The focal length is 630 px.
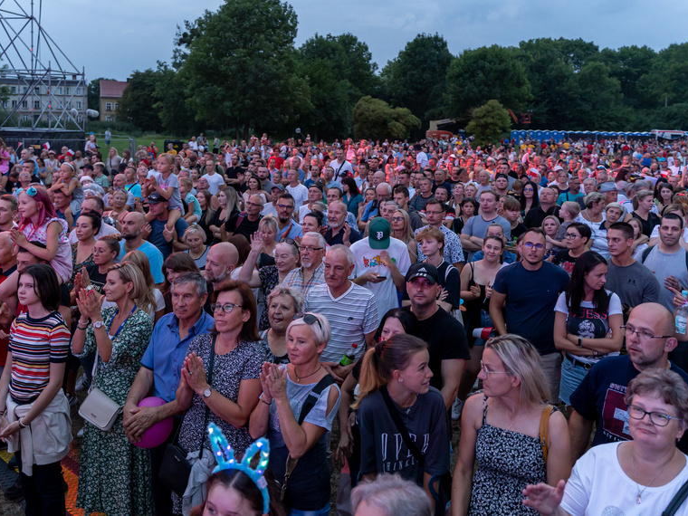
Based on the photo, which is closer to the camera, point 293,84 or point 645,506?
point 645,506

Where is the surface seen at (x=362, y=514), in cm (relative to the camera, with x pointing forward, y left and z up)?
(210, -6, -86)

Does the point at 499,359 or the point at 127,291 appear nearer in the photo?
the point at 499,359

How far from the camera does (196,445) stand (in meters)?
3.47

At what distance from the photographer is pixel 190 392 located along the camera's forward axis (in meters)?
3.54

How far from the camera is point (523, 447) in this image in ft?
9.13

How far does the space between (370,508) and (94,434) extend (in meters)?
2.47

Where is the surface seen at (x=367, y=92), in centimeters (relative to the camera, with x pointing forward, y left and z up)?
(7986, -295, 2109)

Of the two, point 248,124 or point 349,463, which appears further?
point 248,124

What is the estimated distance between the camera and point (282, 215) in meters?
6.98

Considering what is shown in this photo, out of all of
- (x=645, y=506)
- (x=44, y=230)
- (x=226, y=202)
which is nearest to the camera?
(x=645, y=506)

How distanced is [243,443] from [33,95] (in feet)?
90.8

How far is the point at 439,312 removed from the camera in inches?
158

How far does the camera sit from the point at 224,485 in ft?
7.94

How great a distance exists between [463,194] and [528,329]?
4.73 metres

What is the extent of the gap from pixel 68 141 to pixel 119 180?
16.5m

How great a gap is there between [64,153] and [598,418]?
53.4ft

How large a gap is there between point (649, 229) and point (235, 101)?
42570 millimetres

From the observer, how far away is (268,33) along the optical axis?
47.9 metres

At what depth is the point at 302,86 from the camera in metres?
50.0

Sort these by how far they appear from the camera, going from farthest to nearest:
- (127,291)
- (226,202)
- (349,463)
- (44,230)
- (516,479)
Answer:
(226,202)
(44,230)
(127,291)
(349,463)
(516,479)

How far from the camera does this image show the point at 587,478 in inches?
100

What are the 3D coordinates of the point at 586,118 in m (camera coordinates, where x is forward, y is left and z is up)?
(78.72, -30.53, 17.63)
